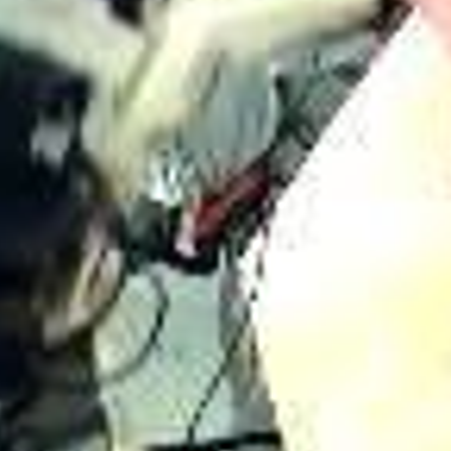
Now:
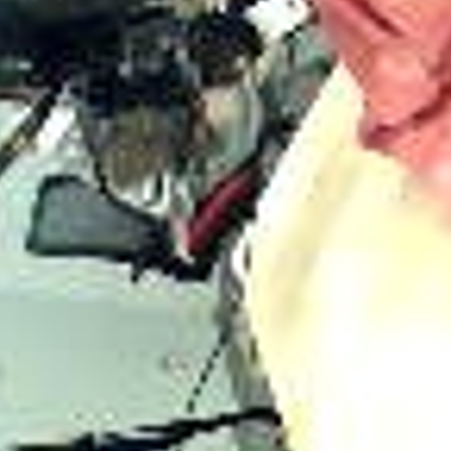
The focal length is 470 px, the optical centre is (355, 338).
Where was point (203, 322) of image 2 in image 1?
[203, 315]
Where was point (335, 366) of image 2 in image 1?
[345, 403]
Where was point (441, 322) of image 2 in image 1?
out of view
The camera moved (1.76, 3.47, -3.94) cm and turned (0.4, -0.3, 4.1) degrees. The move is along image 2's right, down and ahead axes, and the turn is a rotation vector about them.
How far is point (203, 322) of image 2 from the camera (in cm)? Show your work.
Same point in image 1: (203, 315)
Lens distortion: small
Corrected for the turn = (203, 315) rotated by (-0.4, 0.3, -4.1) degrees = (205, 329)
Disparity in y = 329 - 322 = 7 px, too small to triangulate
Estimated depth ≈ 238.5 cm
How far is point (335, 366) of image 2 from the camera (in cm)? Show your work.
Same point in image 1: (345, 403)
Lens distortion: small
Corrected for the turn = (345, 403) rotated by (-0.4, 0.3, -4.1) degrees = (352, 407)
Disparity in y = 407 - 366 = 41 px
Pixels from centre = 407 - 338 = 69 px
Depth = (focal length * move down - pixels from centre * move ahead) / disparity = (470 * 3.47 - 69 * (-3.94)) / 41 = (1630.9 - (-271.86)) / 41 = 1902.76 / 41 = 46.4 cm
